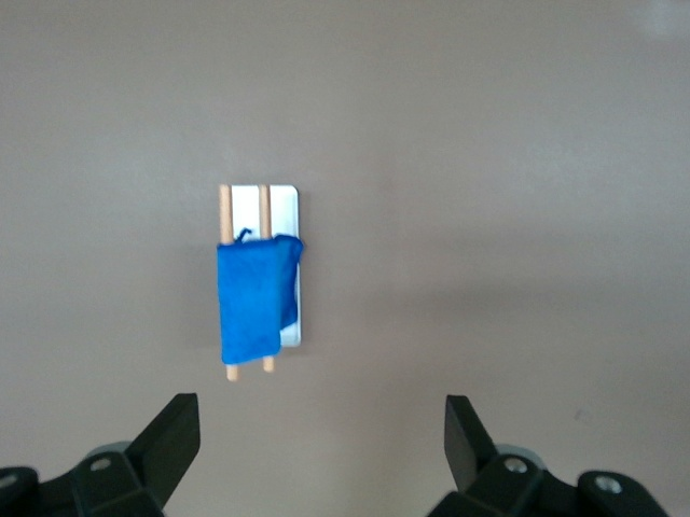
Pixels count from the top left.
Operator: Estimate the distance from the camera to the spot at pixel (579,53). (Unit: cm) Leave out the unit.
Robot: 60.1
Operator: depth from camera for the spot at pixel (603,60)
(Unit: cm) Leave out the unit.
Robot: 60.2
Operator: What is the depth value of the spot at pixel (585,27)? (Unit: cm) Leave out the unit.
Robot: 59.6
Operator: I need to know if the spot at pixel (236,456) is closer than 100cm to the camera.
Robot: Yes
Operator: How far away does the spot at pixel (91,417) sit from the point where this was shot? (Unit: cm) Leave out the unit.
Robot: 66.1
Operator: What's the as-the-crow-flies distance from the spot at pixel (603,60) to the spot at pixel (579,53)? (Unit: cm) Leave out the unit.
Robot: 3.7
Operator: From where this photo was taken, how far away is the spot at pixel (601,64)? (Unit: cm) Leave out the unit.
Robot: 60.3
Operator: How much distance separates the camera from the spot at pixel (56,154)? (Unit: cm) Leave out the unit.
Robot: 60.8
